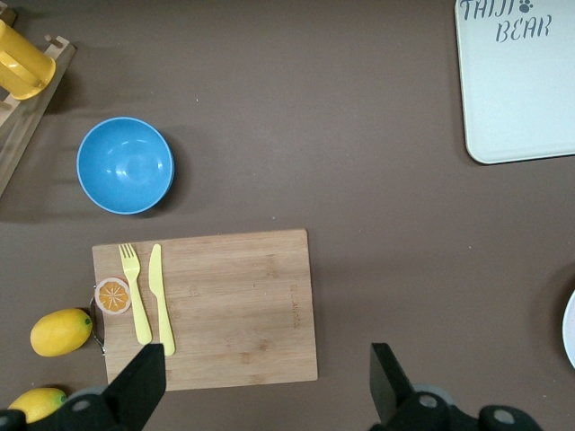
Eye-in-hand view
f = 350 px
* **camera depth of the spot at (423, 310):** 54.5 cm
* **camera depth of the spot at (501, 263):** 54.0 cm
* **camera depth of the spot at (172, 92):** 52.8 cm
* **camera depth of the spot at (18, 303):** 54.7 cm
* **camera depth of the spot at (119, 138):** 50.4 cm
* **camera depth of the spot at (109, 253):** 52.8 cm
